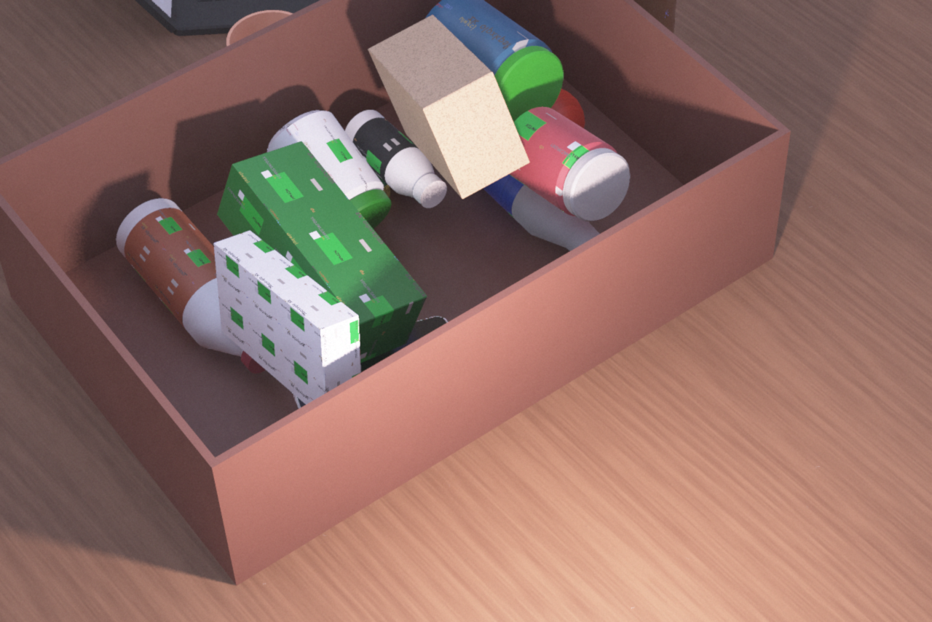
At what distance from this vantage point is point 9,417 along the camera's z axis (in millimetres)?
1811

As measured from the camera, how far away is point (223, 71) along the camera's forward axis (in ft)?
6.15

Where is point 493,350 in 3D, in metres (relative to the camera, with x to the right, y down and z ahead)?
(0.023, 0.034, 1.706)

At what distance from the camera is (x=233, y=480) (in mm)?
1589

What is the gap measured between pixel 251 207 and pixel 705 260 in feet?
1.36

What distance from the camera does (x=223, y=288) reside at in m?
1.76

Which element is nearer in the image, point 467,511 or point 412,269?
point 467,511

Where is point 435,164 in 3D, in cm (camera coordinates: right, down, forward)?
(-2.8, -13.4, 184.7)

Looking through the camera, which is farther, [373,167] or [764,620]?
[373,167]

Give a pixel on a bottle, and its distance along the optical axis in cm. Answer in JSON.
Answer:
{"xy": [395, 158], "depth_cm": 190.5}

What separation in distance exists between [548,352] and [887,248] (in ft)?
1.23

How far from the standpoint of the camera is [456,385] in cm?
170.5

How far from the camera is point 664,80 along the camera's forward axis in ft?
6.25

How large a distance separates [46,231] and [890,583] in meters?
0.82

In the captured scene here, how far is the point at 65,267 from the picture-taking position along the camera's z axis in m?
1.91

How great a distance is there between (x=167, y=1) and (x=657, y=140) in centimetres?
54.9

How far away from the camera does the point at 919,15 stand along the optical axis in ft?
6.96

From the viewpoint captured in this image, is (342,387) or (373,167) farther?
(373,167)
